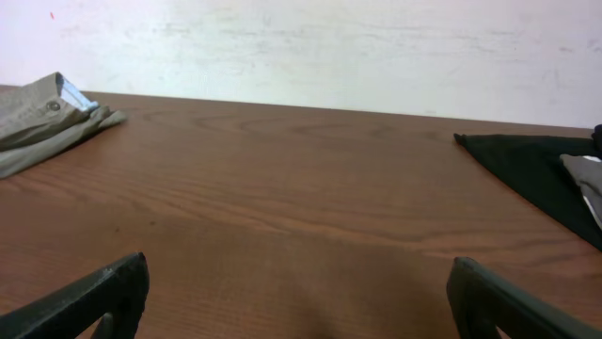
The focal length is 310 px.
fingertips—the grey cloth located at (584,169) distance? -> 44.2 cm
